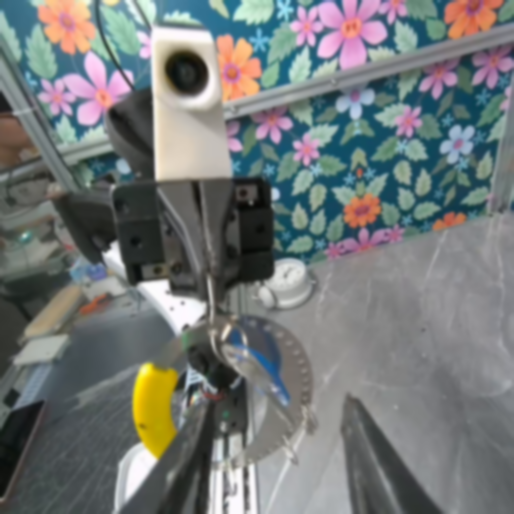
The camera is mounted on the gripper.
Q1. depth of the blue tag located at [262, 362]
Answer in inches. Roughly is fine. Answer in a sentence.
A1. The camera's distance to the blue tag located at [262, 362] comes out to 4 inches.

